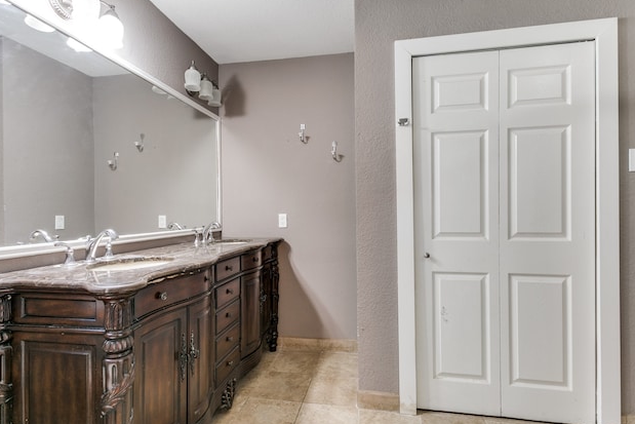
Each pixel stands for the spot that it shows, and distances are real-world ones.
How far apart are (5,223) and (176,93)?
1.42 meters

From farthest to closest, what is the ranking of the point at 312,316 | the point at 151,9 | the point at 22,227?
the point at 312,316 → the point at 151,9 → the point at 22,227

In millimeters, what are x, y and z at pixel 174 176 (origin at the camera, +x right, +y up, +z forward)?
(-1068, 269, 2319)

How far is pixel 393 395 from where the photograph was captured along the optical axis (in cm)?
178

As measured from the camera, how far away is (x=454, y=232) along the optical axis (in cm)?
176

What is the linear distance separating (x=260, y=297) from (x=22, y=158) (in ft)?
5.24

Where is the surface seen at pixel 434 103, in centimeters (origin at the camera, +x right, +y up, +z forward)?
(67, 62, 177)

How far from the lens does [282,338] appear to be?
2.72m

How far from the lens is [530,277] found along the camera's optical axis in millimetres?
1693

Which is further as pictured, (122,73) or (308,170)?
(308,170)

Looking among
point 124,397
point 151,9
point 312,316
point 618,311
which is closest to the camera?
point 124,397

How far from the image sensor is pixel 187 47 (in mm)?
2374

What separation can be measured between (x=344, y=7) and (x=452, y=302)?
2.00 meters

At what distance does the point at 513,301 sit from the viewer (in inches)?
67.3

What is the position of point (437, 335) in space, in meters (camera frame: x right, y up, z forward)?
(0.69, -0.70, 1.77)

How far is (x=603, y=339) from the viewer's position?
1.60 m

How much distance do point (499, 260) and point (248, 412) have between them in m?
1.66

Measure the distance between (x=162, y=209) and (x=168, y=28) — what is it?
1.27 metres

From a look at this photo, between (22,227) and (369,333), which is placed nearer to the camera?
(22,227)

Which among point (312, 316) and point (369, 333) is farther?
point (312, 316)

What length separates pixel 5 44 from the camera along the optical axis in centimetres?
122

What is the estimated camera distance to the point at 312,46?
256 cm

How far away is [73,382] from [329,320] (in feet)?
6.25
